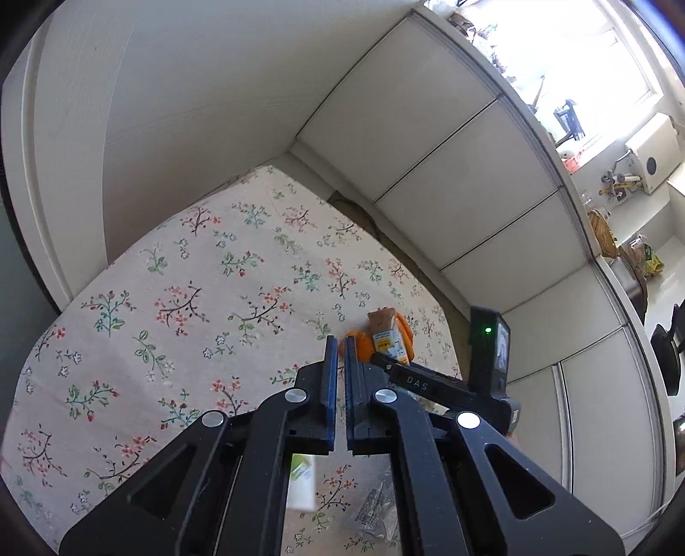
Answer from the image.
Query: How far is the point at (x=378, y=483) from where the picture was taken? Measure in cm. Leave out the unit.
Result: 24.3
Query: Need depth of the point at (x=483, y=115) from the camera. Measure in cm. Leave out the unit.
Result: 64.5
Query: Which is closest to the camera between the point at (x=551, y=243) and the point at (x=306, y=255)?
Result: point at (x=306, y=255)
